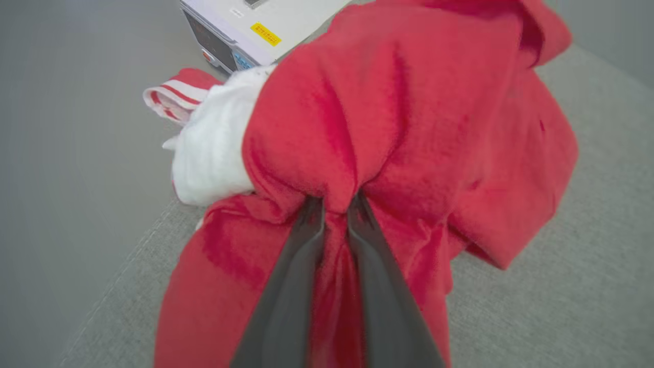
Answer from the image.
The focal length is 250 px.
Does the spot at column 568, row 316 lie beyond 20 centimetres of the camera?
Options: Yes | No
No
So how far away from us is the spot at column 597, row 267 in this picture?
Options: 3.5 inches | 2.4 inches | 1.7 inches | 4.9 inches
4.9 inches
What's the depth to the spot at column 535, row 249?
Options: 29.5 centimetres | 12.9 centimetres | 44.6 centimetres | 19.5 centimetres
12.9 centimetres
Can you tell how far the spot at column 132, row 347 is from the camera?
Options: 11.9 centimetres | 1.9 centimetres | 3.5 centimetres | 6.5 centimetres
11.9 centimetres
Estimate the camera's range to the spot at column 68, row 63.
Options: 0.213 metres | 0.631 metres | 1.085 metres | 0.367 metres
0.631 metres
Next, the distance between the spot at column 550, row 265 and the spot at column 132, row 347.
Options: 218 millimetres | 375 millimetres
218 millimetres
